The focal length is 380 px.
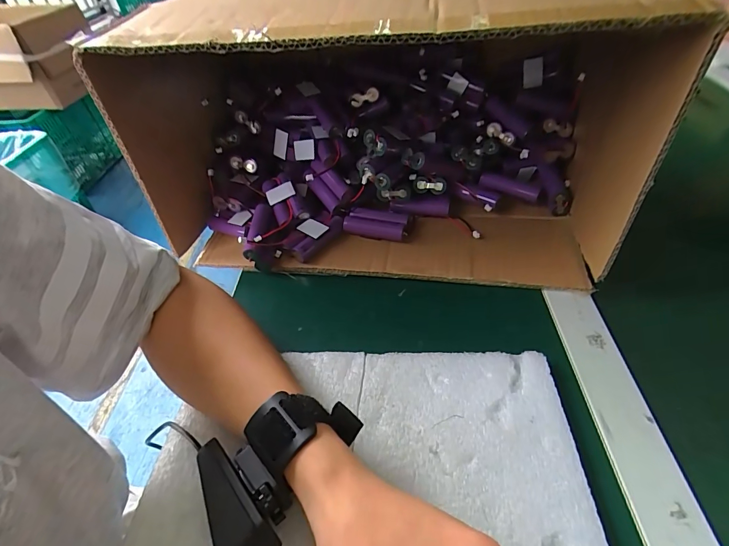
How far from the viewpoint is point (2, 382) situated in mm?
190

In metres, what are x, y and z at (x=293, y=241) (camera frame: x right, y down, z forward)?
(-0.073, -0.033, 0.399)

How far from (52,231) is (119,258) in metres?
0.04

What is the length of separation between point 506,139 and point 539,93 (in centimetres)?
5.8

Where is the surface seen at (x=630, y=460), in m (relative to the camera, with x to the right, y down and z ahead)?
(0.175, 0.123, 0.253)

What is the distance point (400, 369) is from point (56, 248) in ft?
0.78

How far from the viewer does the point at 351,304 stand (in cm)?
37.2

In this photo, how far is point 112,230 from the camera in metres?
0.27

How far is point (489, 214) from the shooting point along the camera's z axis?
43.1 centimetres

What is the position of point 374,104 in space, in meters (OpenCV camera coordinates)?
(0.011, -0.189, 0.430)

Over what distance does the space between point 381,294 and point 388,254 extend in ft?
0.15

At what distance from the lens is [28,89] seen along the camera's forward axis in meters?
1.54

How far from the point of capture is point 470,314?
0.36 meters

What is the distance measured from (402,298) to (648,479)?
0.716 ft

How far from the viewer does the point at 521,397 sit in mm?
276

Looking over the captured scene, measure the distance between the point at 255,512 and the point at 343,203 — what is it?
0.29 m

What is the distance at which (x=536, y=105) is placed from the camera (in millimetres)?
416

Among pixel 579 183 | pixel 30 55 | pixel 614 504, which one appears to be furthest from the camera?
pixel 30 55

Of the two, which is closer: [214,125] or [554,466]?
[554,466]

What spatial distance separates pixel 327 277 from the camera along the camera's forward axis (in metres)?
0.39

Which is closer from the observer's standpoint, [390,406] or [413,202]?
[390,406]

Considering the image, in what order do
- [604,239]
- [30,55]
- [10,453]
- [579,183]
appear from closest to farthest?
[10,453], [604,239], [579,183], [30,55]
